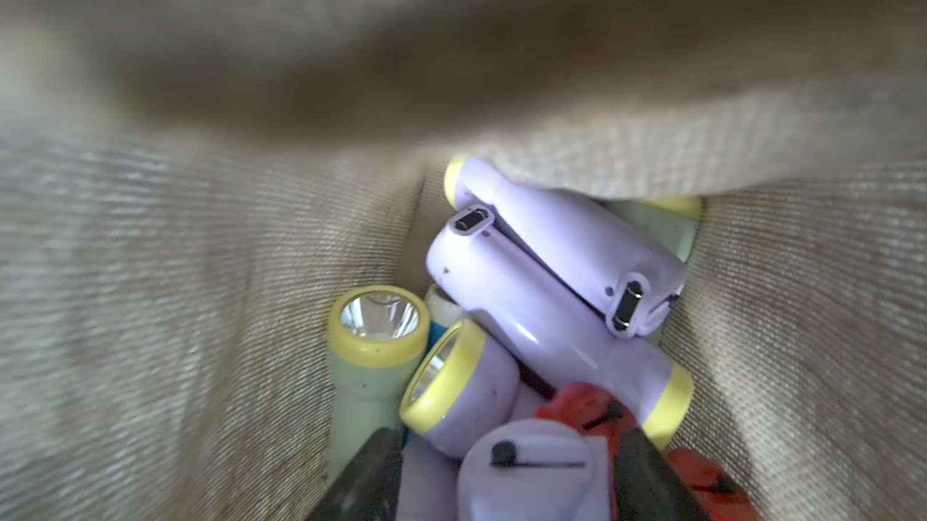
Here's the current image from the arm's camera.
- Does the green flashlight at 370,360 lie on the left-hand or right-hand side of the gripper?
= left
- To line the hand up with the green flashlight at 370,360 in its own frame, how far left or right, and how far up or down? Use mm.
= 63 left; 41 down
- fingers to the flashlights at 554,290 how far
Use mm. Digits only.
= 79
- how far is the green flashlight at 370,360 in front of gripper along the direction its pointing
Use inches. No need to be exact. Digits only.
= 3
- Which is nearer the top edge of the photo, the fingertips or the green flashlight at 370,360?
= the green flashlight at 370,360
